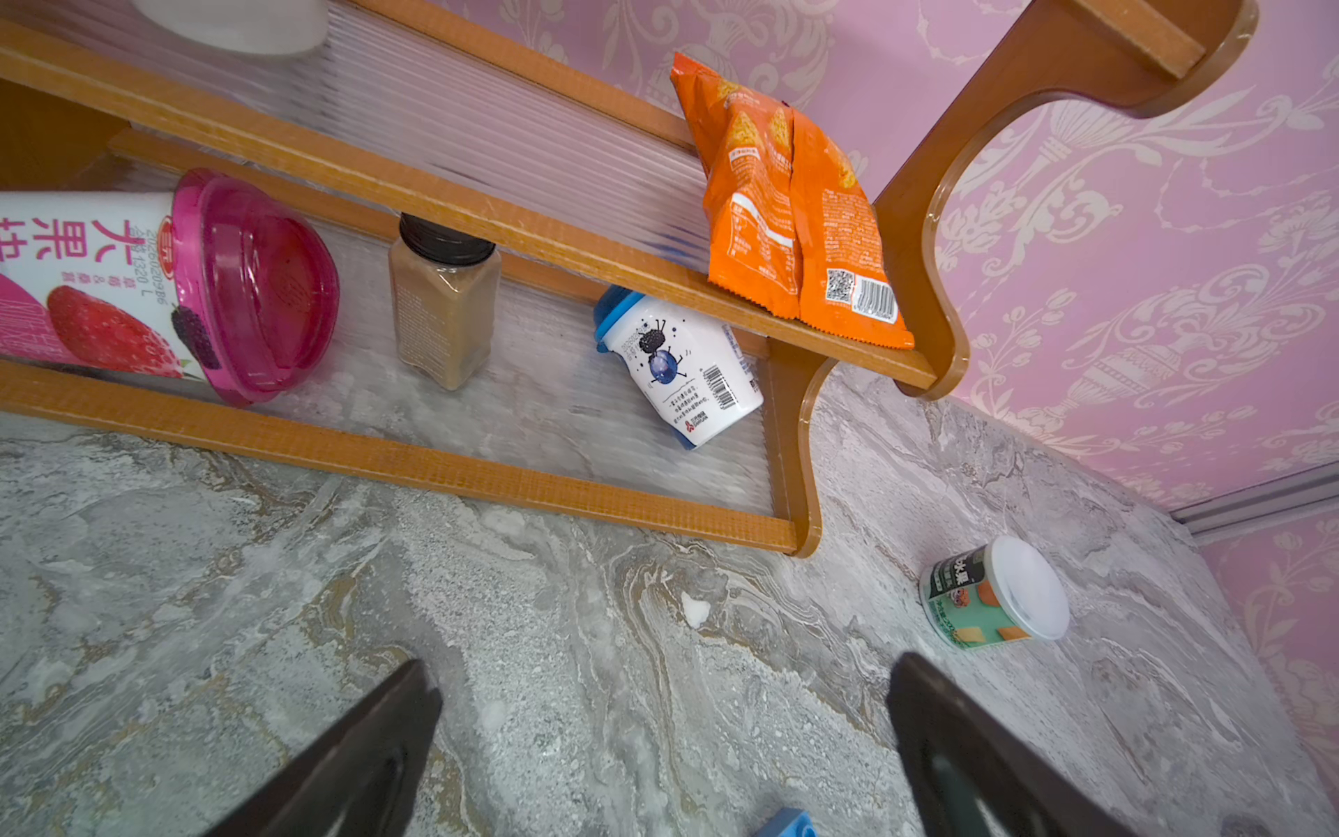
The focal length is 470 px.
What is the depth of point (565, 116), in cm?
25.2
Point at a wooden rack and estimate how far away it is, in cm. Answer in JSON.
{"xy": [1127, 54], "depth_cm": 17.4}
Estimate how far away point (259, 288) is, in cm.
20.4
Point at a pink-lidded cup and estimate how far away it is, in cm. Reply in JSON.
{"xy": [188, 283], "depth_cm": 19.0}
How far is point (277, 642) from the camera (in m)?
0.210
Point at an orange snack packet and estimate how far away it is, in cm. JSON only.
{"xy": [736, 120], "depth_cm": 21.7}
